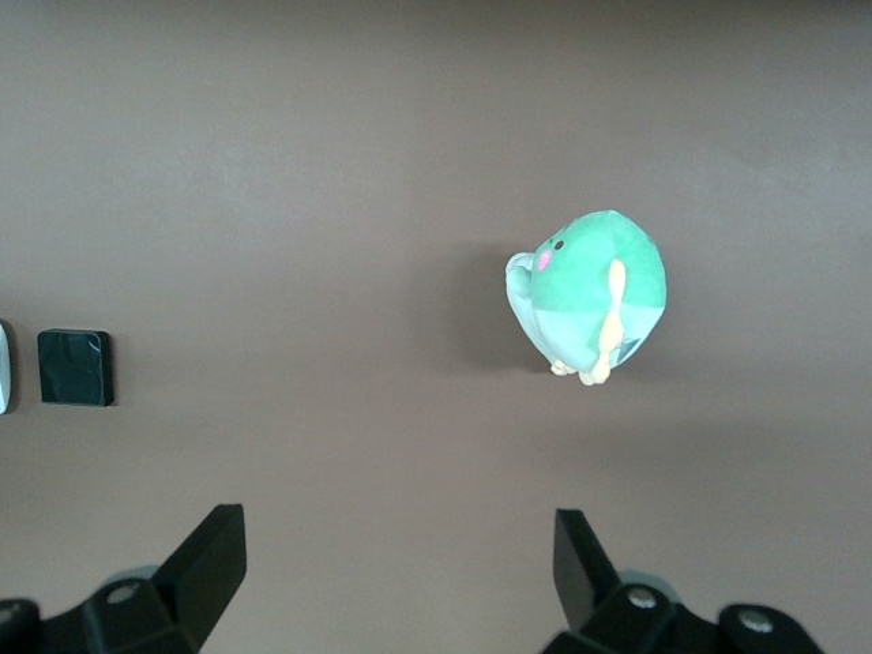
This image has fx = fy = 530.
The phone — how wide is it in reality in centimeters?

roughly 7.7 centimeters

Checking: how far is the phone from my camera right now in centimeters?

roughly 57.7 centimeters

